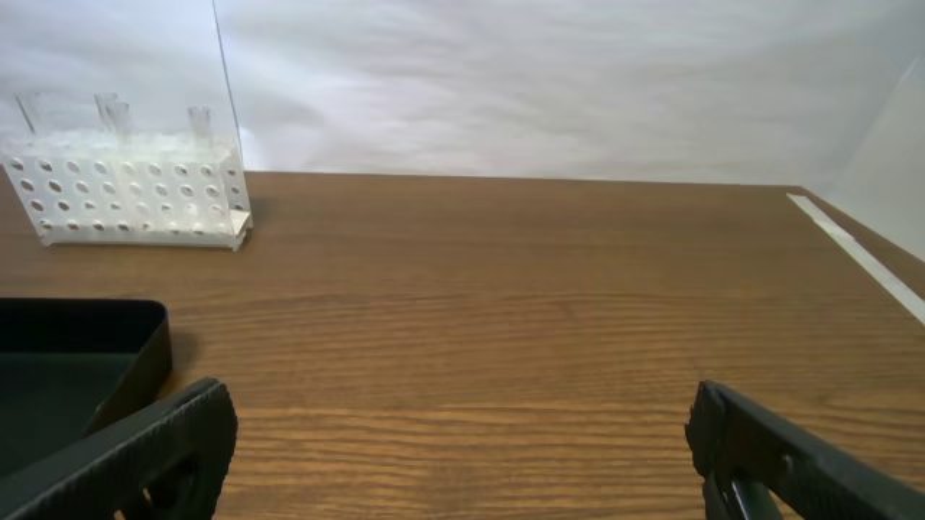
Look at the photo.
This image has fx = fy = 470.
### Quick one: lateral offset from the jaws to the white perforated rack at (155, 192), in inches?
For the white perforated rack at (155, 192): 11.3 in left.

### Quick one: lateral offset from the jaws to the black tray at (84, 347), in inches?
For the black tray at (84, 347): 10.7 in left.

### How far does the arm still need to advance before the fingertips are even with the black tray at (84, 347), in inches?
The black tray at (84, 347) is 6.0 in ahead.

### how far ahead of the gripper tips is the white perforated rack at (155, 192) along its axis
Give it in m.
0.290 m ahead.

